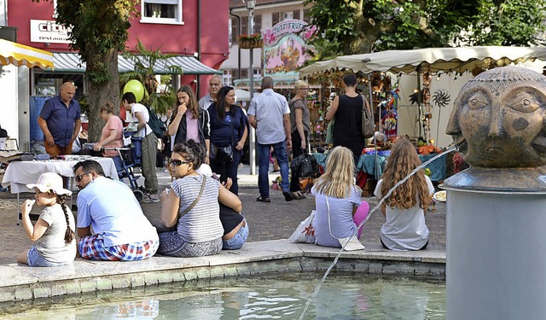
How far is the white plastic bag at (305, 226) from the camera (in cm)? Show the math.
Opposite edges: (312, 210), (312, 243)
Physical size ≈ 32.6 cm
Size in the image = 243 − 210 = 33 px
Focal length ≈ 920 px
Distance = focal length × physical size / size in the image = 920 × 32.6 / 33 = 908.8 cm
